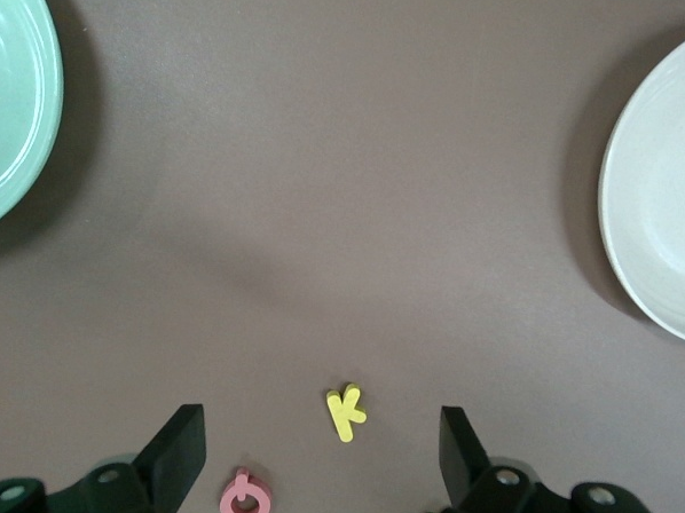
Need to align with the glossy pale green plate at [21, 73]: what's my horizontal and vertical correction in inches?
Answer:
6.8 left, then 6.4 up
What advance is still needed to bring the fingertips level with the glossy pale green plate in inches? Digits only.
Answer:
3.8
